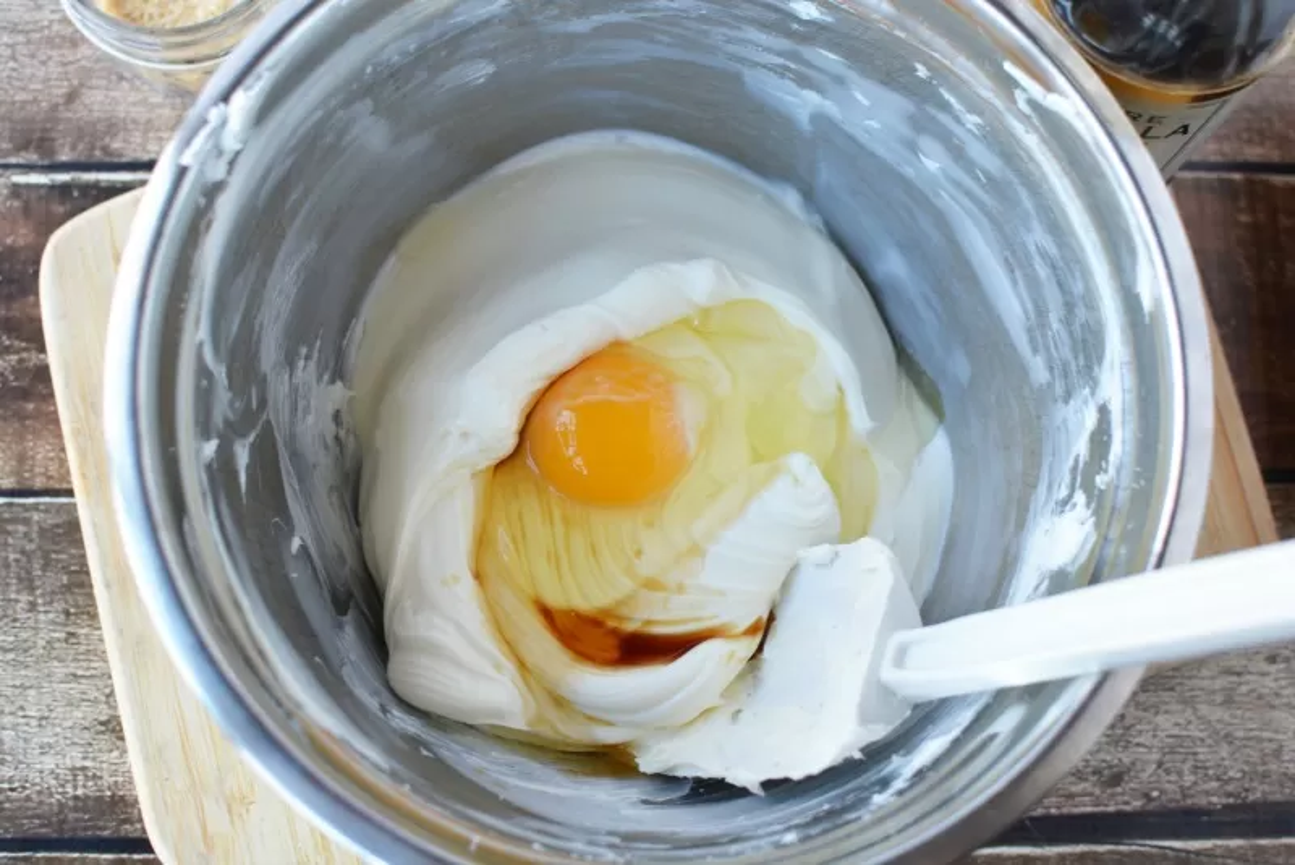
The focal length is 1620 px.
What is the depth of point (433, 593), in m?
0.370
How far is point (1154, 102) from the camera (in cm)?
37.8
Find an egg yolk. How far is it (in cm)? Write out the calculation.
Location: (609, 431)
Opposite edges: (530, 464), (677, 400)
Apparent size = √((677 − 530)² + (464 − 400)²) = 160 px
True size ≈ 3.9 cm
Depth = focal length × true size / apparent size = 1620 × 3.9 / 160 = 39.5 cm
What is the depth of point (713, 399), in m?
0.405
